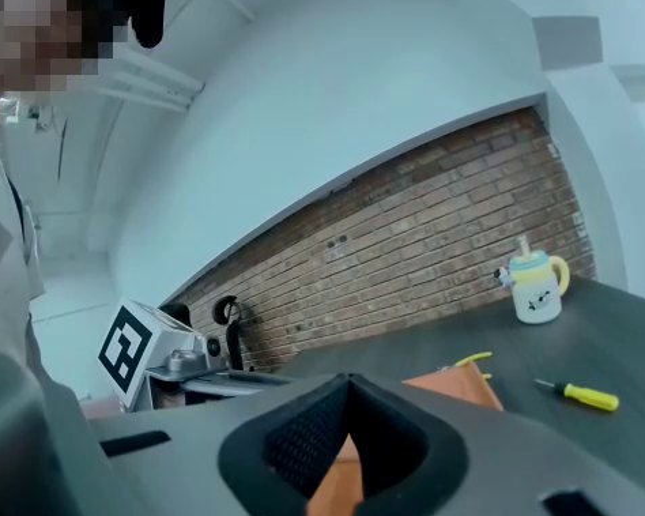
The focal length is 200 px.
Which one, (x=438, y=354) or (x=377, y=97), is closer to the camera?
(x=438, y=354)

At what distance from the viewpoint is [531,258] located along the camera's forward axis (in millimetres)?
331

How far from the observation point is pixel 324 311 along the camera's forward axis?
3.451 feet

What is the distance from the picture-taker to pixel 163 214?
63.18 inches

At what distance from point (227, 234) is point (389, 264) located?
0.92 metres

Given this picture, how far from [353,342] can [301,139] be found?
929mm

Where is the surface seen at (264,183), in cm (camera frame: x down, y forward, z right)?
(-37.6, 101.1, -29.3)

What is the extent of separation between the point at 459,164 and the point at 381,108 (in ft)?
1.28

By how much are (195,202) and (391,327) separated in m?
1.47

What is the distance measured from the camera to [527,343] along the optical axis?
0.28 metres

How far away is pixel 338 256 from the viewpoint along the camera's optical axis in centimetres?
99.5

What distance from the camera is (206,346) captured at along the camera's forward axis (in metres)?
0.17

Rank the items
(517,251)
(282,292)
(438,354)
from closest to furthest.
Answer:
(438,354)
(517,251)
(282,292)

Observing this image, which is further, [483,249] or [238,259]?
[238,259]

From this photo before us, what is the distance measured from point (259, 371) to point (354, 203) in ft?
4.26

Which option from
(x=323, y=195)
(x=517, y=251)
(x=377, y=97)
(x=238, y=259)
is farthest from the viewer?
(x=238, y=259)

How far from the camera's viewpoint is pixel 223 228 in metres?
1.19

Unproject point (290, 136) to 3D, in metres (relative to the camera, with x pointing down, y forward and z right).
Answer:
(-0.578, 0.923, -0.161)

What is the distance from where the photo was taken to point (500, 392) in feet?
0.72

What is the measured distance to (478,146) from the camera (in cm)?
66.1

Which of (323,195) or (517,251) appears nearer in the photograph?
(517,251)

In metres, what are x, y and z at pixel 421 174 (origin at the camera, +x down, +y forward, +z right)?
(-0.362, 0.787, 0.409)

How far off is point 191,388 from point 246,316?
1.34 metres
